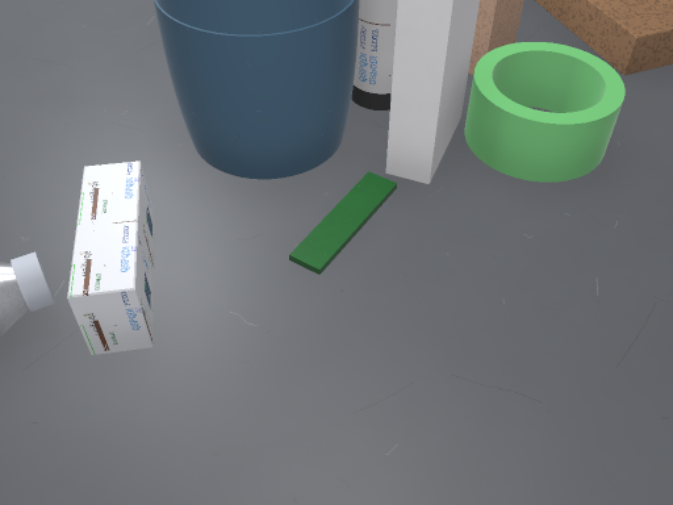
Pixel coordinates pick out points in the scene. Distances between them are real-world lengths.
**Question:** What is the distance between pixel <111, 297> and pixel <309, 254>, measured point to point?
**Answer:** Approx. 4.9 inches.

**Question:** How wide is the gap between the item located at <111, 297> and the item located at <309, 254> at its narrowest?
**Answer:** Approx. 3.2 inches.

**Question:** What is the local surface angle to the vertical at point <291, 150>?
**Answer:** Approx. 8°.

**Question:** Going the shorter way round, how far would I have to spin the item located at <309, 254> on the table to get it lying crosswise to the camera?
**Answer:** Approx. 57°.

